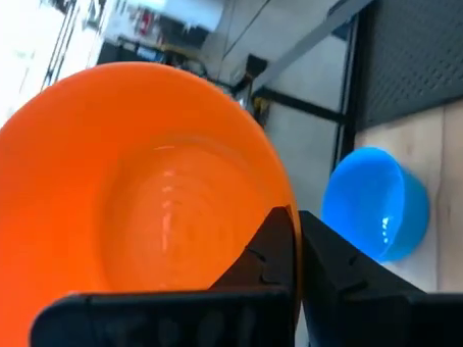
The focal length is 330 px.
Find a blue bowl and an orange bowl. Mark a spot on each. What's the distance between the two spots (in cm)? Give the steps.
Blue bowl: at (376, 202), depth ≈ 36.5 cm
Orange bowl: at (129, 184), depth ≈ 14.4 cm
Difference in the image plane ≈ 18.5 cm
Depth difference = 36.5 - 14.4 = 22.1 cm
Distance = sqrt(difference in the image plane^2 + depth difference^2) = sqrt(18.5^2 + 22.1^2) = 28.8 cm
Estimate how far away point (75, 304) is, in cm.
3.6
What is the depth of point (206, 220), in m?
0.138
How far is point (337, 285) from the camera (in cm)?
6.2
